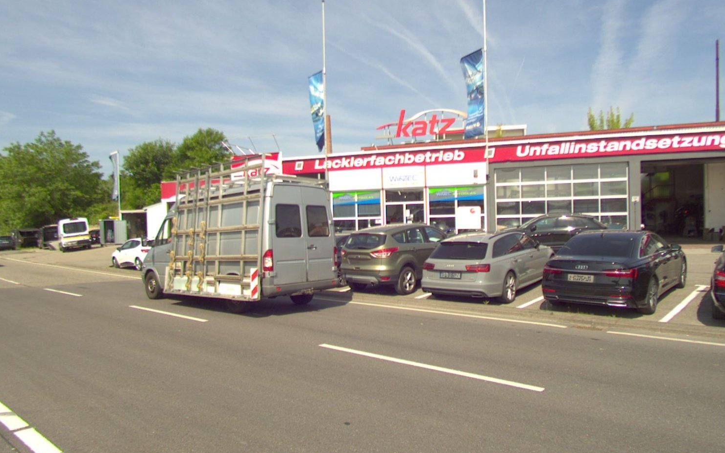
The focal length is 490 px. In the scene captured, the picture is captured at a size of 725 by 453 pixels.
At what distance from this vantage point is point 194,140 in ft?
160

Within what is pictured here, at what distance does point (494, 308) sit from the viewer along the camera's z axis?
9.37m

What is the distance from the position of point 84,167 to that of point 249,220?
57884 millimetres

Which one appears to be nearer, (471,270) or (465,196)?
(471,270)

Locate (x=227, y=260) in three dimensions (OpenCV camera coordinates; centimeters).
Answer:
(-258, 64, 934)

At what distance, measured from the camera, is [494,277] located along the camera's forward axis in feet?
32.9

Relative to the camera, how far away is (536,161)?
821 inches

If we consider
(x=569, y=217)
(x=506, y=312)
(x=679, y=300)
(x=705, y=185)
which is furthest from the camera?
(x=705, y=185)

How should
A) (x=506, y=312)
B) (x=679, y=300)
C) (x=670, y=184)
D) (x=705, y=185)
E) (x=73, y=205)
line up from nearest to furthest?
1. (x=506, y=312)
2. (x=679, y=300)
3. (x=705, y=185)
4. (x=670, y=184)
5. (x=73, y=205)

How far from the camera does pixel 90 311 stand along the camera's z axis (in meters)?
10.1

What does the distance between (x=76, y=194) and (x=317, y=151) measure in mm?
41006

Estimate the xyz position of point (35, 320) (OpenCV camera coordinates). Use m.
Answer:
(-6.13, 1.70, 9.14)

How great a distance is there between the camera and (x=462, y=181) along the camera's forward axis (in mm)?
21794

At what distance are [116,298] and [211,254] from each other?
4.15 m

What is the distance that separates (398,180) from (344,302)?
43.0 feet

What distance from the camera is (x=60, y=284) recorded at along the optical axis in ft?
55.6

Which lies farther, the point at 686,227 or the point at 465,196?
the point at 686,227

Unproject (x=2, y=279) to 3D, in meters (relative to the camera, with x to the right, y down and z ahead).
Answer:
(-13.98, 2.02, 18.92)

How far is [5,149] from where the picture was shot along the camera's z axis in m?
54.7

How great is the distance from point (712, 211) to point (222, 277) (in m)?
24.5

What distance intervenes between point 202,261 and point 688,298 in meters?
9.97

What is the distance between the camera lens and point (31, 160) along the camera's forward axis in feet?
170

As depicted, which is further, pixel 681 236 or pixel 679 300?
pixel 681 236
